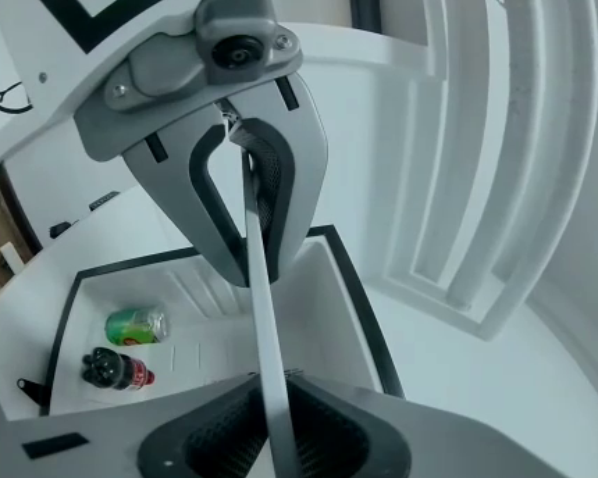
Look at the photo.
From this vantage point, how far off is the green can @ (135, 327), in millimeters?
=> About 264mm.
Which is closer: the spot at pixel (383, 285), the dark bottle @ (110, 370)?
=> The dark bottle @ (110, 370).
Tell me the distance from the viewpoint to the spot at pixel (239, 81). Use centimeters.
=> About 7.7cm.
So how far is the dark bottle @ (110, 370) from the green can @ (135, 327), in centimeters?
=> About 8.3cm.
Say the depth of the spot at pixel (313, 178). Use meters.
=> About 0.106m.
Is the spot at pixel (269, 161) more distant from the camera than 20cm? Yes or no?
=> No.
